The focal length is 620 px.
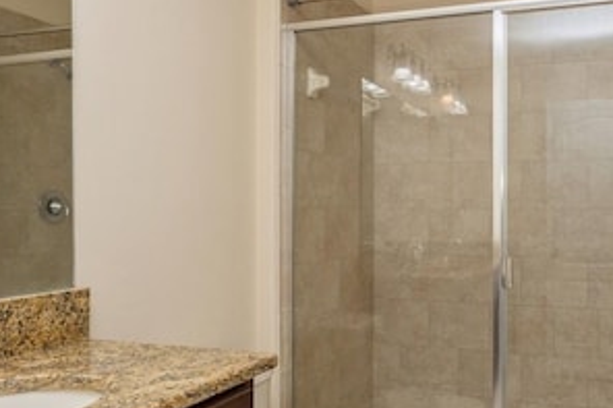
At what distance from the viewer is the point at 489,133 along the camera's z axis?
2.47 meters

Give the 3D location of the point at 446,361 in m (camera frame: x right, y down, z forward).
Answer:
(0.66, 0.74, 2.80)

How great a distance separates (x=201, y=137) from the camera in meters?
2.20

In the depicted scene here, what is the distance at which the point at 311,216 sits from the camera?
2.68 m

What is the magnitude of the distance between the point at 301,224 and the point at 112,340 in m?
1.03

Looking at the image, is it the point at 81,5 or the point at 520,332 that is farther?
the point at 520,332

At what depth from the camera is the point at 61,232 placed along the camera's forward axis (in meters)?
1.72

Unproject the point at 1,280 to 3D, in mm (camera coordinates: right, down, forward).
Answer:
(-691, 180, 1581)

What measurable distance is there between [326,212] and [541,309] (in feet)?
3.43

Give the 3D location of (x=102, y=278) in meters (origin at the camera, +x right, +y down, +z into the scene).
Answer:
(-0.54, 0.20, 1.80)

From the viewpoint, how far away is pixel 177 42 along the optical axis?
209 centimetres

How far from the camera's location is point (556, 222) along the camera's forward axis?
8.13ft

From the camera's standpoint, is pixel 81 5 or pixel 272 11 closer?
pixel 81 5

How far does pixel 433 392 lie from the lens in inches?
112

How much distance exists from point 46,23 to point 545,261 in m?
1.99

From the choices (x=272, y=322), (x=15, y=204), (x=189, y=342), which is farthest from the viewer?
(x=272, y=322)

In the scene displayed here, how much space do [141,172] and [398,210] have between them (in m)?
1.32

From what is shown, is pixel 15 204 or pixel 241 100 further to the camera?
pixel 241 100

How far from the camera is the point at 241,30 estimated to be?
2415 millimetres

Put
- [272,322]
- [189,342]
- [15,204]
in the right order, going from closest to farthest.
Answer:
[15,204]
[189,342]
[272,322]

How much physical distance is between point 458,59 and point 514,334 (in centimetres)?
123

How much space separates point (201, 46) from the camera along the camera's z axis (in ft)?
7.24

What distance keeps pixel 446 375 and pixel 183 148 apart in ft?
5.22
